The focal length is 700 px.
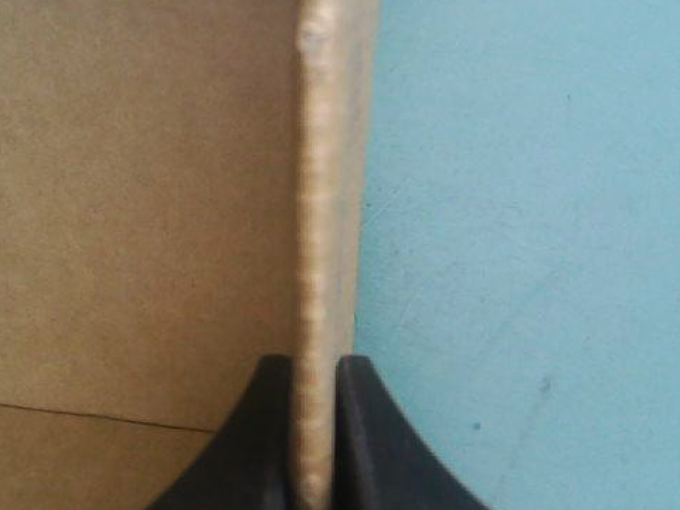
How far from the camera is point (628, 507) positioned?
331 millimetres

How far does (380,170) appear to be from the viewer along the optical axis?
1.182ft

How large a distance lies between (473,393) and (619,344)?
0.241ft

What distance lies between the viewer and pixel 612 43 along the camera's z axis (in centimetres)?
37.4

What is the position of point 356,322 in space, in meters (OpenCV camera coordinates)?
(0.008, 0.033, 0.345)

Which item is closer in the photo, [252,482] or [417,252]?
[252,482]

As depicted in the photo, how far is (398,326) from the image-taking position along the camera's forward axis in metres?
0.345

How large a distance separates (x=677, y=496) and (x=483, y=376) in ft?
0.324

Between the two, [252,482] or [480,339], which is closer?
[252,482]

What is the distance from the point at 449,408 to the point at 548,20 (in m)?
0.210

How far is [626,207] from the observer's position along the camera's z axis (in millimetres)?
357

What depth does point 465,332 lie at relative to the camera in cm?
34.5

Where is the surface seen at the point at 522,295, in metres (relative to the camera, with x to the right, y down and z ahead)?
(0.089, 0.019, 0.349)

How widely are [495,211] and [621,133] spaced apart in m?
0.077

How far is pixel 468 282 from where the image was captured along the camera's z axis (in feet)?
1.147

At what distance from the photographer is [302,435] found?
9.7cm

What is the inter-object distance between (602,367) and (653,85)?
0.488ft

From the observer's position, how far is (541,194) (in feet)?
1.175

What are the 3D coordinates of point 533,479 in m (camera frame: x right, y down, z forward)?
(0.088, 0.102, 0.333)

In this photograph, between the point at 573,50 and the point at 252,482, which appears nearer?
the point at 252,482

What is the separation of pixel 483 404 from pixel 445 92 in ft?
0.522
